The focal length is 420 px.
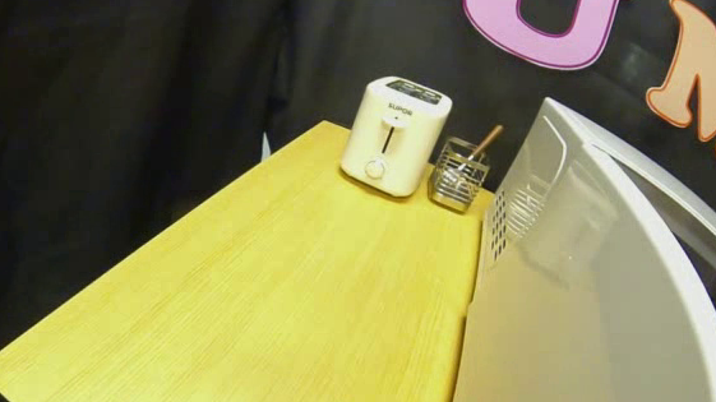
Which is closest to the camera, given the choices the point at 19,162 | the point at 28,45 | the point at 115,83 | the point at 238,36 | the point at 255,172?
the point at 28,45

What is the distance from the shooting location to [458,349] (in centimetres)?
41.1

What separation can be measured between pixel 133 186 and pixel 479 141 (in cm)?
67.8

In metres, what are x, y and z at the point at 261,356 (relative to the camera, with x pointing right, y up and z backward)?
(-0.076, -0.148, -0.312)

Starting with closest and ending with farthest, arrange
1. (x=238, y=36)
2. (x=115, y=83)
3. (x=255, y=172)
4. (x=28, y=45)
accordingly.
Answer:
(x=28, y=45), (x=115, y=83), (x=255, y=172), (x=238, y=36)

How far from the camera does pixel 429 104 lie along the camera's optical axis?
0.611 meters

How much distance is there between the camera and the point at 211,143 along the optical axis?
772 mm

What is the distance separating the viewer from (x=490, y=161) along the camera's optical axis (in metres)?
0.843

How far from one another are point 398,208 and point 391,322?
26.7 centimetres

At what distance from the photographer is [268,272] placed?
1.340 ft

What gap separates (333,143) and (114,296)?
1.876ft

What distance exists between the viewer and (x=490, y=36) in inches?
29.15

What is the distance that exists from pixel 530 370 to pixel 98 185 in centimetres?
55.9

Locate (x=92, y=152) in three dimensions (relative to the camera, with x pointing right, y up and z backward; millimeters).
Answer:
(-337, 83, -446)

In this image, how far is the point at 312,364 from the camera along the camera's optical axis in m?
0.325

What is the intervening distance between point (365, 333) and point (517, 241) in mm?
201

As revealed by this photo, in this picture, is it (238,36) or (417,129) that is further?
(238,36)

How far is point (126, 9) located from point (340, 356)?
511 millimetres

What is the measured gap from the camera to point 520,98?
0.771 m

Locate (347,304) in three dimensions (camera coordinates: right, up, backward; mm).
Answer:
(-8, -120, -410)

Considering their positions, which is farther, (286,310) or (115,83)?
(115,83)

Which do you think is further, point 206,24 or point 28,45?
point 206,24

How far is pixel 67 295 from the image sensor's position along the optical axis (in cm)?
48.8
